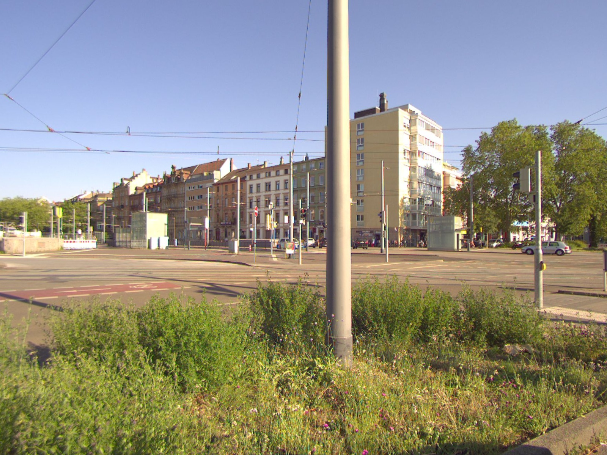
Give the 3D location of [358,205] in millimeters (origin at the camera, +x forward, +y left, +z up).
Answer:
(69073, -10064, 3931)

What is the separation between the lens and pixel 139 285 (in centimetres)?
1110

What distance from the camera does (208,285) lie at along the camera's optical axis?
11339mm

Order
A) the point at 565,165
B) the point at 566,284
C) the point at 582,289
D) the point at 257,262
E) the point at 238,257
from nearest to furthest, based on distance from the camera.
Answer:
the point at 582,289, the point at 566,284, the point at 257,262, the point at 238,257, the point at 565,165

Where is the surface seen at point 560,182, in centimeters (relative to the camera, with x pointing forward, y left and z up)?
(6190, -4154, 705)

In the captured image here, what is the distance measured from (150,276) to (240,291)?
5.36 meters

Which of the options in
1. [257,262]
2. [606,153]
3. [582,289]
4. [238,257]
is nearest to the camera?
[582,289]

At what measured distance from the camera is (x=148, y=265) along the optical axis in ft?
60.5

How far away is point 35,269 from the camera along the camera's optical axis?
52.0ft

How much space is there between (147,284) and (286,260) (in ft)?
39.4

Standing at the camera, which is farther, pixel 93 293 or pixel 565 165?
pixel 565 165

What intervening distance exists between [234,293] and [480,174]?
59616mm

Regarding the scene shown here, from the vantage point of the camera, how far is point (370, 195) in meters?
67.1

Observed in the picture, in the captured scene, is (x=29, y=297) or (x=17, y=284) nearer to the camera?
(x=29, y=297)

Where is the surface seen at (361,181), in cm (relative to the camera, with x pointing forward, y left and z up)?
(6841, -1051, 807)

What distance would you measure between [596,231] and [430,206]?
27506mm

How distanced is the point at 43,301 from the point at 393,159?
61410mm

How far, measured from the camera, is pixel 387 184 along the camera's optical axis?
6507 centimetres

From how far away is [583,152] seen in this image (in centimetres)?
6210

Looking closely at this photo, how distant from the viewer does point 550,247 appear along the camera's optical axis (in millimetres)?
38012

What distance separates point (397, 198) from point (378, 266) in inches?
1864

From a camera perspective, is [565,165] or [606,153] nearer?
[565,165]

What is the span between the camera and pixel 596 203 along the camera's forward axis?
6061cm
